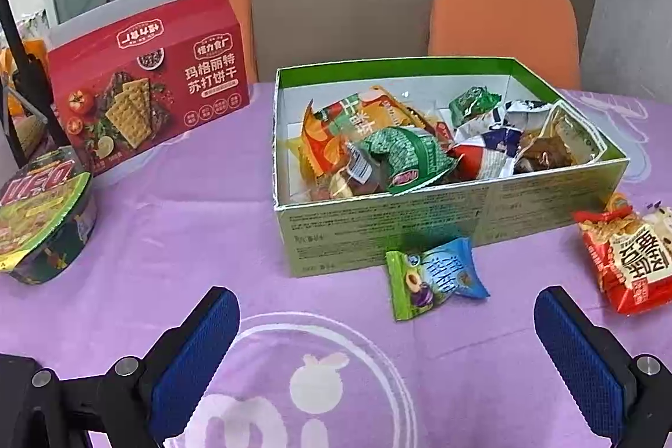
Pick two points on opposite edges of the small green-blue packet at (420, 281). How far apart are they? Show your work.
Physical span ≈ 5.8 cm
Opposite edges: (389, 287), (475, 271)
Apparent span = √((475 - 389)² + (287 - 271)²) = 87 px
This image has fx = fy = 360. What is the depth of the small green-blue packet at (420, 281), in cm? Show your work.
Depth = focal length × physical span / apparent span = 360 × 5.8 / 87 = 24.0 cm
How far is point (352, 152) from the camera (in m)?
0.210
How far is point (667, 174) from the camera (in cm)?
35.1
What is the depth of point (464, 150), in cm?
23.6
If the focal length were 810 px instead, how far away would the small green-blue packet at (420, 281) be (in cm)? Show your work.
Depth = focal length × physical span / apparent span = 810 × 5.8 / 87 = 54.0 cm
